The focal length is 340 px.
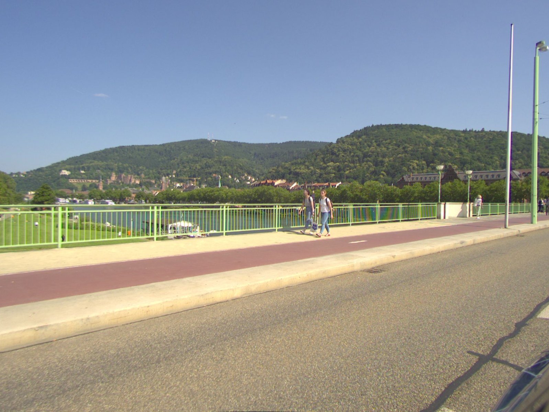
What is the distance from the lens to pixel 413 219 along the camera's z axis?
69.4ft

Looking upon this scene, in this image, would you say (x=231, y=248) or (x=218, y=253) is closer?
(x=218, y=253)

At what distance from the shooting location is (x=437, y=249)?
1039 centimetres

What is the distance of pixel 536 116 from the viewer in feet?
71.1

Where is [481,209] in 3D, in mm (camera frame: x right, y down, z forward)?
(15050, 216, 25567)

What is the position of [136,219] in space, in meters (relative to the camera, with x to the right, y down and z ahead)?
(-3.90, 0.36, 9.43)

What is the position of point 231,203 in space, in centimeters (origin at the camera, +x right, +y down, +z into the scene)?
(-147, -8, 1164)

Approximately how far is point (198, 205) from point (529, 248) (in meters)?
10.6

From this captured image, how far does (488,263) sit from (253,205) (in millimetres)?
7191

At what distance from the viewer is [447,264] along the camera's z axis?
321 inches

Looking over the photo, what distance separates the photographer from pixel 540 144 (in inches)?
851

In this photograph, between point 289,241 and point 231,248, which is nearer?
point 231,248

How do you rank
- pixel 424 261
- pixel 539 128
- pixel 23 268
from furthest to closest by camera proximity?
pixel 539 128, pixel 424 261, pixel 23 268

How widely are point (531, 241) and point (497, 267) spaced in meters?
7.11

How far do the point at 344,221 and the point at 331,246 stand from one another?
6917 millimetres

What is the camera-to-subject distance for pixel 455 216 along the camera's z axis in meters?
25.3

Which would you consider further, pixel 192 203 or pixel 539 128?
pixel 539 128

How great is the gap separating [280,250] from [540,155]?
21.1 metres

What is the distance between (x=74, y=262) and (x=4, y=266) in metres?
1.13

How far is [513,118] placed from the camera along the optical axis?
57.5ft

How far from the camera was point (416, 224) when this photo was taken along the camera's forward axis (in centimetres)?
1761

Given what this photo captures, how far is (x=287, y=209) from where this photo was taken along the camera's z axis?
44.6 ft

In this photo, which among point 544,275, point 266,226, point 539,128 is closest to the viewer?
point 544,275
